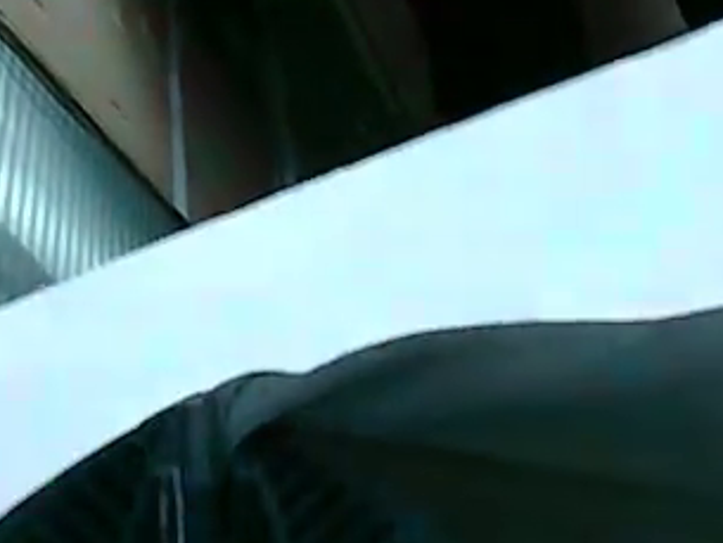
the spot at [238, 349] or the spot at [202, 150] farther away - the spot at [202, 150]
estimated 3D distance, the spot at [238, 349] to the spot at [276, 534] - 16.9 in
the spot at [276, 534] camera distance - 4.3 in
